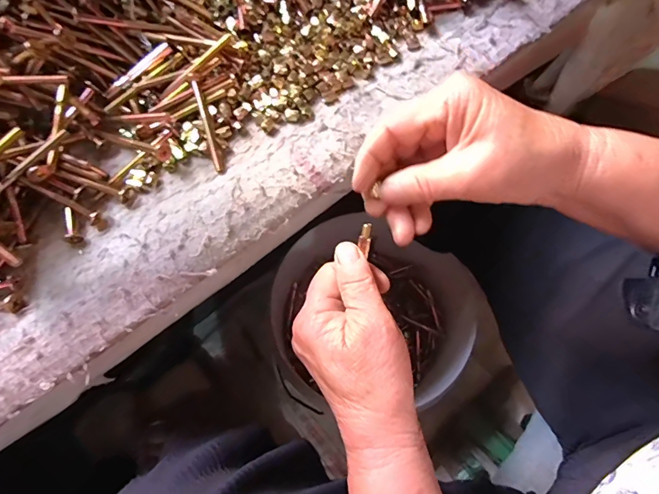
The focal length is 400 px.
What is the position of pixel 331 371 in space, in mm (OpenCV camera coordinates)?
(1, 65, 208)

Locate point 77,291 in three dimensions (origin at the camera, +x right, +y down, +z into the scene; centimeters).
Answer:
(-15.1, 2.7, 23.9)

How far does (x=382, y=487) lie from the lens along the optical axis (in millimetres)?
195

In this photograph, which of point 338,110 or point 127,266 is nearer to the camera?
point 127,266

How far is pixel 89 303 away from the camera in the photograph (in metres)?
0.238

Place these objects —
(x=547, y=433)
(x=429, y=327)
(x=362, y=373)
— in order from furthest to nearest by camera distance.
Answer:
(x=429, y=327) > (x=547, y=433) > (x=362, y=373)

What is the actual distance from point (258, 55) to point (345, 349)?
0.224 m

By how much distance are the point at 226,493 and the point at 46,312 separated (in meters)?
0.151

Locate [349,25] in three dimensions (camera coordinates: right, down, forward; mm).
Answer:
(16, -174, 312)

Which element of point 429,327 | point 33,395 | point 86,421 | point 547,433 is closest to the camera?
point 33,395

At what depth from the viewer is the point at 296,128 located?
0.954 feet

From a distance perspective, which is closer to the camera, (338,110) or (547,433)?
(338,110)

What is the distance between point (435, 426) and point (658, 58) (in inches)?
28.86

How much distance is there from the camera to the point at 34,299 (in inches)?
9.40

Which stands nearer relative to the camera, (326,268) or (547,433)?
(326,268)

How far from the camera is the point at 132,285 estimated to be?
245mm

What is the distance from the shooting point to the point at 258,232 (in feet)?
0.865

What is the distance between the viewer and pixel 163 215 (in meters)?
0.259

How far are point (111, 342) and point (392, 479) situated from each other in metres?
0.178

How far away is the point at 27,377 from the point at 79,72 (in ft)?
0.675

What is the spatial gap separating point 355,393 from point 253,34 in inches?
10.49

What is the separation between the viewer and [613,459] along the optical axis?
0.300m

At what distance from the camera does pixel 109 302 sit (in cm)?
24.2
